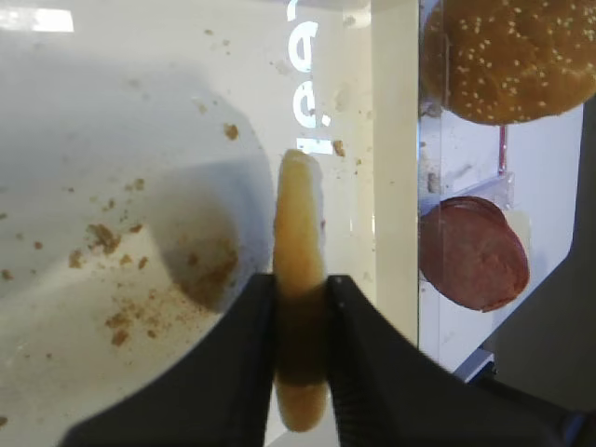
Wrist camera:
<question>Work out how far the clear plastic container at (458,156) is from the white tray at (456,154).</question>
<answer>Roughly 4 mm</answer>
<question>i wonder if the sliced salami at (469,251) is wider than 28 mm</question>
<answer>Yes</answer>
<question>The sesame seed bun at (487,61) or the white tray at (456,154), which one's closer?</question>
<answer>The sesame seed bun</answer>
